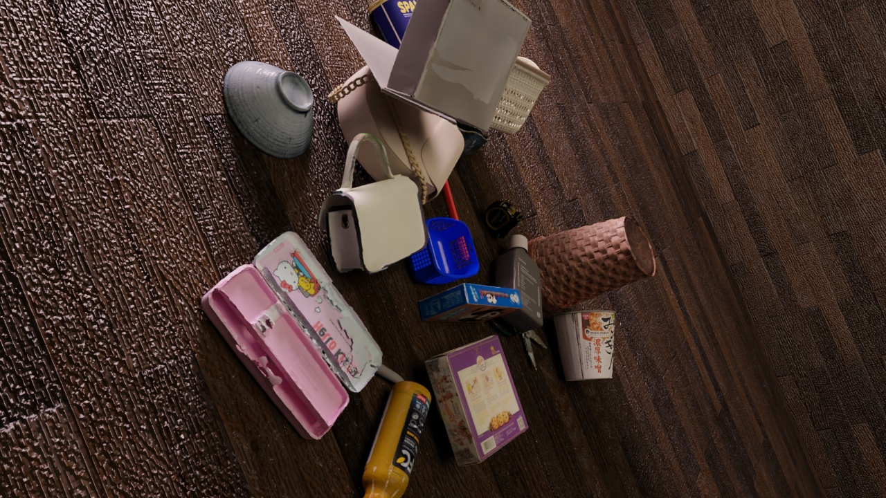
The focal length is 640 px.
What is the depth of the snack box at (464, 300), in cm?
96.0
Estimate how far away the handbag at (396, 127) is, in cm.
96.6
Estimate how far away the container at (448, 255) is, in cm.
96.2
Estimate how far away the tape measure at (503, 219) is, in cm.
115.2
